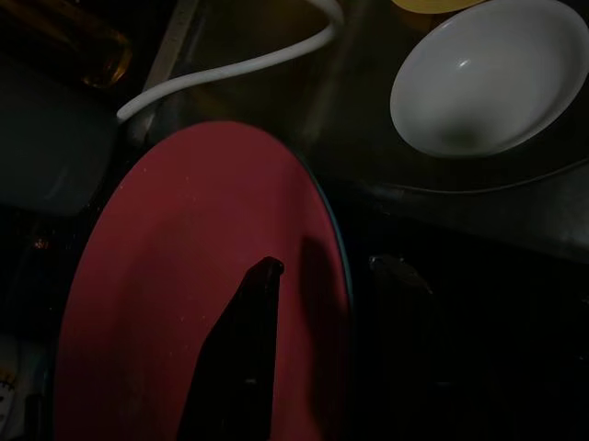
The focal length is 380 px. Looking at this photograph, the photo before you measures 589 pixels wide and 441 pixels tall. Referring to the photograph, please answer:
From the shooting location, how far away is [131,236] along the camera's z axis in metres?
0.23

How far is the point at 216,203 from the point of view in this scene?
197 mm

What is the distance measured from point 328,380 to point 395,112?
0.30 m

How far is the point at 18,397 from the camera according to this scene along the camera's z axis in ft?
0.88

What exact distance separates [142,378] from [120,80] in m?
0.29

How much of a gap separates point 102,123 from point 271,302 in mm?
300

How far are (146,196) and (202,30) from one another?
0.22 meters

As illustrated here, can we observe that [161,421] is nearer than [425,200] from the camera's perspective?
No

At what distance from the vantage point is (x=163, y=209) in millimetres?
218

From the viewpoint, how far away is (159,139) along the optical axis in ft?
1.13

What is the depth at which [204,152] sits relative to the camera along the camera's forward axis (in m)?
0.19

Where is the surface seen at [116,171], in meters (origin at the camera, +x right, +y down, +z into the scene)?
(-0.158, -0.040, 0.330)

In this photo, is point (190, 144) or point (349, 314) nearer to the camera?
point (349, 314)

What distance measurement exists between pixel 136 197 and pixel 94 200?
0.446ft

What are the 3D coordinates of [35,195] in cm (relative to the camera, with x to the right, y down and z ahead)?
(-20.7, -1.7, 29.8)

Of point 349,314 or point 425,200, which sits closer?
point 349,314

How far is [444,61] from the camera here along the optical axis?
35.6 cm

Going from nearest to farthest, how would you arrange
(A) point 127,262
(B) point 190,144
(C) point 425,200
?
(C) point 425,200, (B) point 190,144, (A) point 127,262

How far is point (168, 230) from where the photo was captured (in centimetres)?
21.9

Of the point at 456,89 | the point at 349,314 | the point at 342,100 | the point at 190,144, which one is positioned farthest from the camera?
the point at 342,100

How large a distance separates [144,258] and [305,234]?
13.1cm

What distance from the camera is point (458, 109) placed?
342mm

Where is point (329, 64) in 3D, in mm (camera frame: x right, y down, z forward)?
(42, -190, 469)
